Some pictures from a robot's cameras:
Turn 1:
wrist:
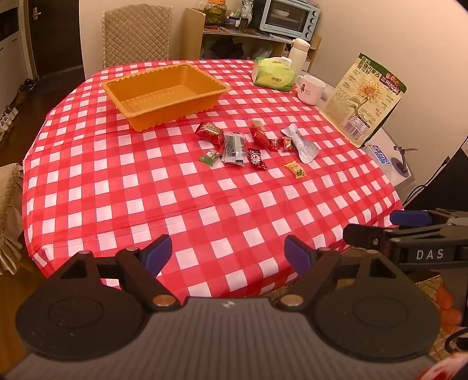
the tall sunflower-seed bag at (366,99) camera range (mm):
521
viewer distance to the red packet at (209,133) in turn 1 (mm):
435
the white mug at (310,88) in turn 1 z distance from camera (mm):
623
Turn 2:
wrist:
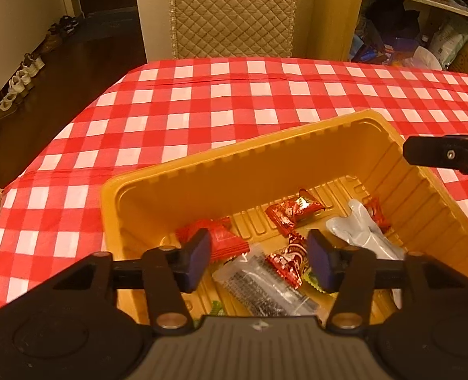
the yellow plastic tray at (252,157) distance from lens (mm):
250
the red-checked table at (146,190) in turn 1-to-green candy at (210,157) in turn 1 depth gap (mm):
60
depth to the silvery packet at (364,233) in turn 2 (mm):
242
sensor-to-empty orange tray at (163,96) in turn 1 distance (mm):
545
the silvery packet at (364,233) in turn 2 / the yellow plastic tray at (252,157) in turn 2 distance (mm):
119
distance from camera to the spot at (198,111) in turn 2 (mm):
369
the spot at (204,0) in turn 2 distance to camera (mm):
823
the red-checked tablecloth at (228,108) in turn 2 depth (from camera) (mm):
370
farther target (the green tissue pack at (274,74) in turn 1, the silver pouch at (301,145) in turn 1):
green tissue pack
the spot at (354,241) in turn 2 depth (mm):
241
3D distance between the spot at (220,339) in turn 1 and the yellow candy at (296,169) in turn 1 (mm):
420
